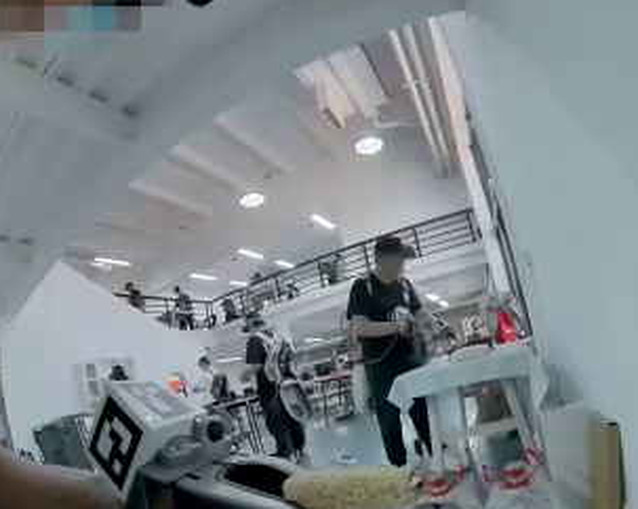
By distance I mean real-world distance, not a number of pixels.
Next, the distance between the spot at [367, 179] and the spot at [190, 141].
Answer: Approx. 3.47 metres
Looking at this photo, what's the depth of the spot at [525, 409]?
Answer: Approx. 1.02 metres
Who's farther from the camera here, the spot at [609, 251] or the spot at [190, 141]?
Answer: The spot at [190, 141]
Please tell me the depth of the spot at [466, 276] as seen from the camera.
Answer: Approx. 6.09 metres
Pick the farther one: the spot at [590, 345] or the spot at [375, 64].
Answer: The spot at [375, 64]
